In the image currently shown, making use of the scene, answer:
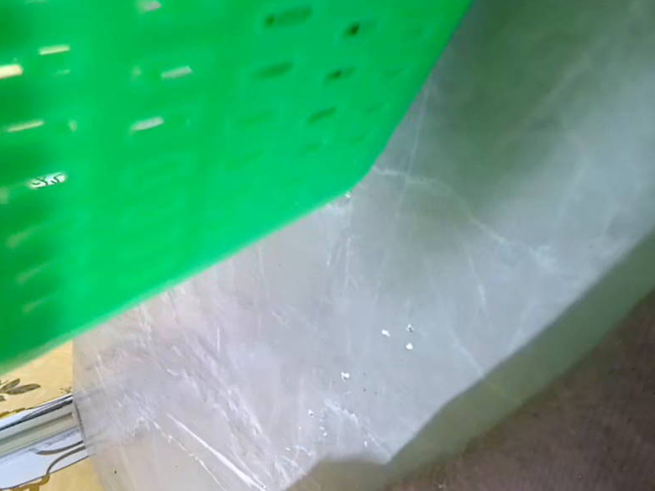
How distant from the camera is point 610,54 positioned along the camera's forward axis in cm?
7.4

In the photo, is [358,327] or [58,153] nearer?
[58,153]

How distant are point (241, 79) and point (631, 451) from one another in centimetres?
7.5

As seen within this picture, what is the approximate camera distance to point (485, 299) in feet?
0.340

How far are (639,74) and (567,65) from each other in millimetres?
11

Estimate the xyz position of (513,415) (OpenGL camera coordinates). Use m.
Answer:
(0.035, -0.030, -0.101)

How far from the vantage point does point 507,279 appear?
98 mm

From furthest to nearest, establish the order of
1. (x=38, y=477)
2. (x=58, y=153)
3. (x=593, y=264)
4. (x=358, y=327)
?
(x=38, y=477)
(x=358, y=327)
(x=593, y=264)
(x=58, y=153)

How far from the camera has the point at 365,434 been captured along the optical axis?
0.505 feet

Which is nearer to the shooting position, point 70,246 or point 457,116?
point 70,246

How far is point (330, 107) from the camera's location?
3.55 inches

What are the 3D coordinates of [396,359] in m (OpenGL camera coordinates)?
(0.017, -0.026, -0.133)

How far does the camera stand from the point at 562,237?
0.285 feet

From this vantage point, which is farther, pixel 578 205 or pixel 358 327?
pixel 358 327

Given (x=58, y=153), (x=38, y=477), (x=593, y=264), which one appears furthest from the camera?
(x=38, y=477)

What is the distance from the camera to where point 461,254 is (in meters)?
0.106

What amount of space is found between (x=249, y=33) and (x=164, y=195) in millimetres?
24

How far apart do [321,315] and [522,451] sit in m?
0.072

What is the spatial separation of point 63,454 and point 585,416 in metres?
0.866

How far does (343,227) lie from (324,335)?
0.035 metres

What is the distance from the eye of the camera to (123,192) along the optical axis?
0.073 metres

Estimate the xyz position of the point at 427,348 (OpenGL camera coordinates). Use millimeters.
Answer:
(23, -22, -122)

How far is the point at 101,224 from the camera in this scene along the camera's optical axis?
75 mm
